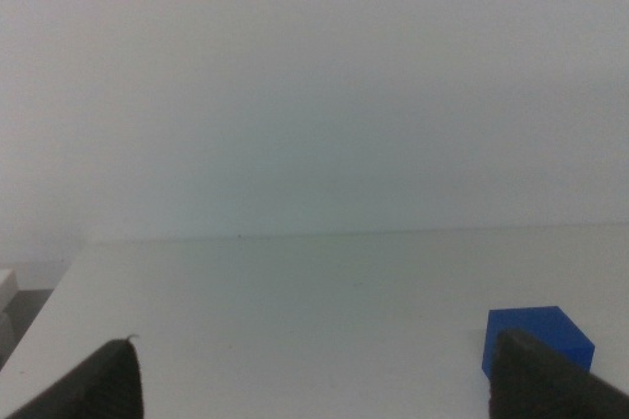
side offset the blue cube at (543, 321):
right 165 mm
